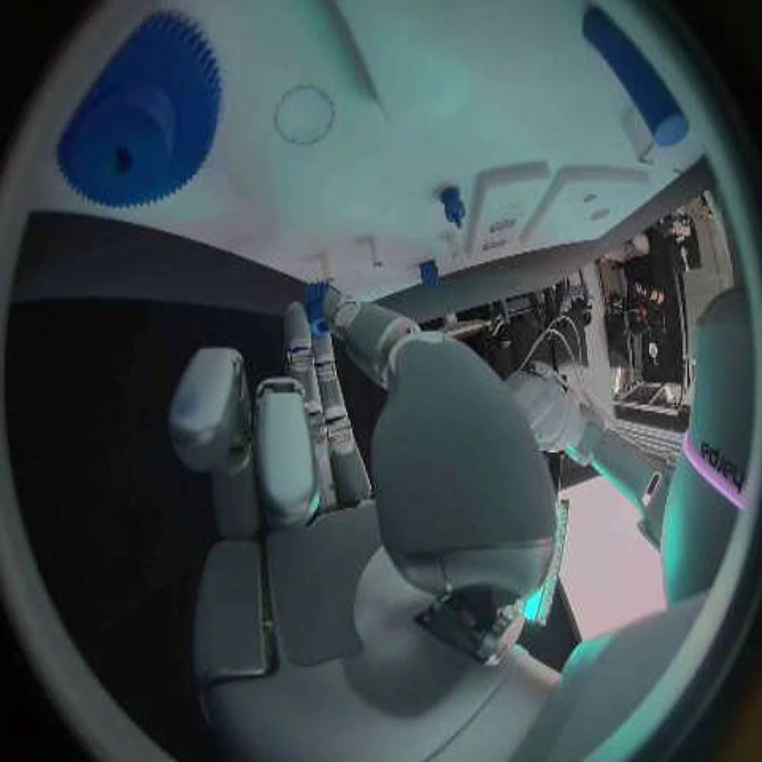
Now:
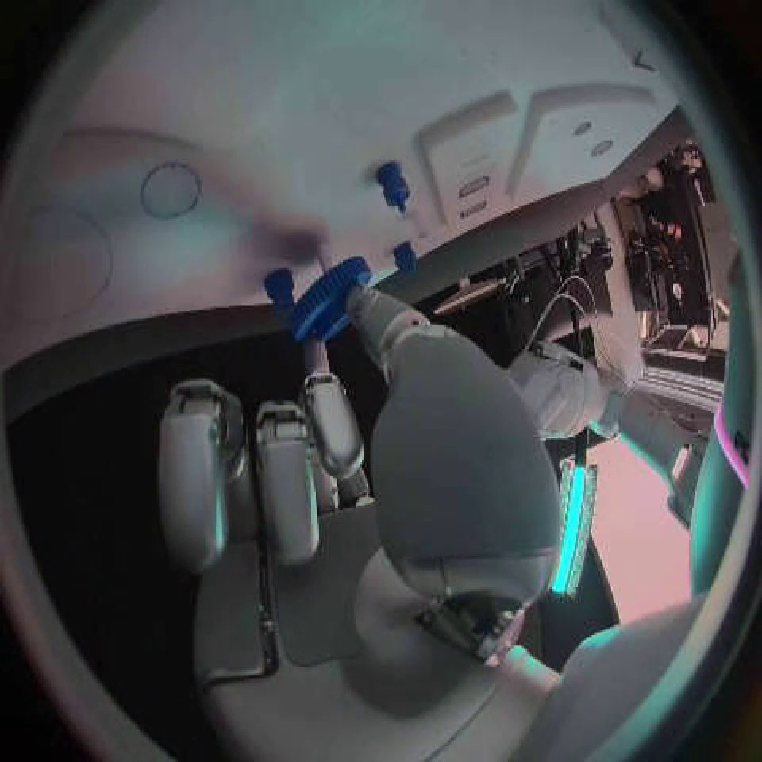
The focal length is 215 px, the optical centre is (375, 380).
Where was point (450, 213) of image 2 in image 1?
[477, 243]
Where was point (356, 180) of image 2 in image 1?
[427, 193]
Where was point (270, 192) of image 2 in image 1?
[368, 174]
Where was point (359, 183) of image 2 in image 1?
[427, 196]
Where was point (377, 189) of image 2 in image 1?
[439, 206]
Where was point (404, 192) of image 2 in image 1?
[460, 212]
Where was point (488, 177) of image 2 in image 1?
[514, 220]
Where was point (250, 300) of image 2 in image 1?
[291, 272]
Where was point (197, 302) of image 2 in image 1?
[250, 251]
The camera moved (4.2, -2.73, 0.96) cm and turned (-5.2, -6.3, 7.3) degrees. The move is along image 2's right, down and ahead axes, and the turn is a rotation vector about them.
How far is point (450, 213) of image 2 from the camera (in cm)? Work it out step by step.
Match in image 1: (477, 243)
Lens distortion: too large to triangulate
Depth ≈ 15.2 cm
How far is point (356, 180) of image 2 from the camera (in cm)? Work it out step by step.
Match in image 1: (427, 193)
Lens distortion: too large to triangulate
Depth ≈ 9.4 cm
